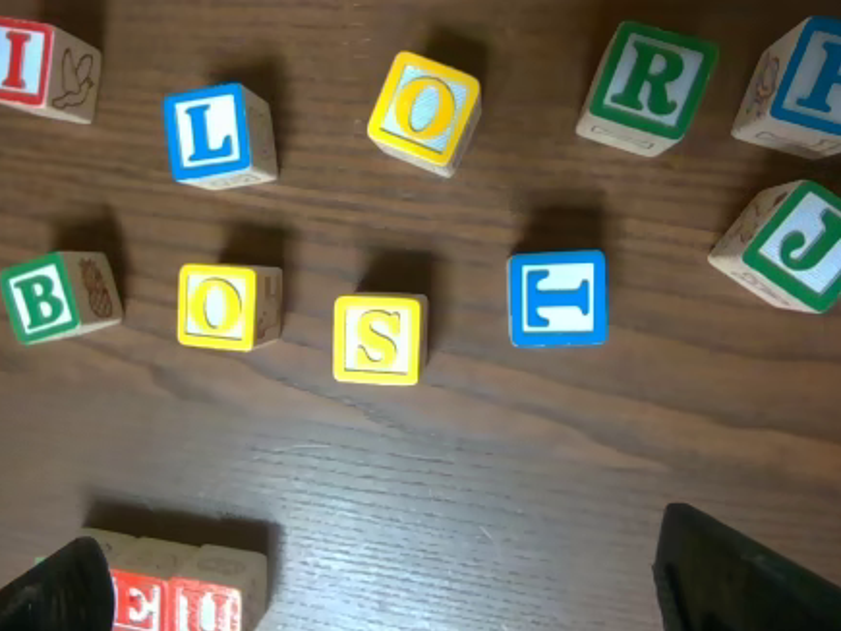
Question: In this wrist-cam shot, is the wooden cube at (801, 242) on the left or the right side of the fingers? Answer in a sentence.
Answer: To line up with the wooden cube at (801, 242), the gripper must shift right.

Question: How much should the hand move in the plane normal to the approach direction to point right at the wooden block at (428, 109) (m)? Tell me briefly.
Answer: Shift 0.020 m right and 0.056 m up.

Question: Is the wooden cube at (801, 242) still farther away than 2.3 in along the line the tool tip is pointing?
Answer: yes

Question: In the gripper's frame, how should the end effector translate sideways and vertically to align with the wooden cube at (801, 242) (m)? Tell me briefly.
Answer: Move 0.132 m right and 0.021 m up.

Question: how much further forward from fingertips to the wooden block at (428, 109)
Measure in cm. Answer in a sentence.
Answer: The approach-axis offset between the TCP and the wooden block at (428, 109) is 14.6 cm.

